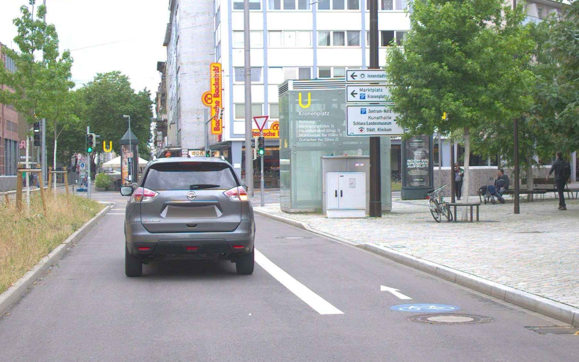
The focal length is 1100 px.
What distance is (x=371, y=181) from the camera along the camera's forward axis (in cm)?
3235

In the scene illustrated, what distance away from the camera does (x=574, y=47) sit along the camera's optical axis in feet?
112

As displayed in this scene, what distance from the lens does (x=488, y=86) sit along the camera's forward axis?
2928 cm

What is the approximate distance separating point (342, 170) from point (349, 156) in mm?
1299

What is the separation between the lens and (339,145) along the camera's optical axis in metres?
36.1

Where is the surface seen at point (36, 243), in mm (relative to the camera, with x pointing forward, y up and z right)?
(17539, -998, -4040)

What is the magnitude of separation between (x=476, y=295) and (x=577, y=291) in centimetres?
131

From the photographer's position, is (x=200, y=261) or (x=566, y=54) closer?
(x=200, y=261)

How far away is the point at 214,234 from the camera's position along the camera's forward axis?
1436 centimetres

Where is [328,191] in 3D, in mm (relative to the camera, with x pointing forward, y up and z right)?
(36054, -354, 1297)

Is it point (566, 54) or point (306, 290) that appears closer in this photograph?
point (306, 290)

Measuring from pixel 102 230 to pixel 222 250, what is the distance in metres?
14.3

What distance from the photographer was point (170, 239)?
14.3 metres

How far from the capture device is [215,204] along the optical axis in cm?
1438

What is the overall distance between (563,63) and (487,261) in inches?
996

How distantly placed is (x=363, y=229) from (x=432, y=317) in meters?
16.4

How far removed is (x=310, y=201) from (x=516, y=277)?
71.7ft

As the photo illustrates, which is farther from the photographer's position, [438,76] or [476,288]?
[438,76]

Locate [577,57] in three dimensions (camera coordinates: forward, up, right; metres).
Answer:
(33.31, 3.71, 8.75)

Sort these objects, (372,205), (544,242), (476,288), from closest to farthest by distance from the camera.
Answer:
(476,288) → (544,242) → (372,205)

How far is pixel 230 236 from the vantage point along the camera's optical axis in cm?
1440

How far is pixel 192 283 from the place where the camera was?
15.0 meters

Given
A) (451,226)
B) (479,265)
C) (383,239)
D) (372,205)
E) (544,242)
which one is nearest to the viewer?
(479,265)
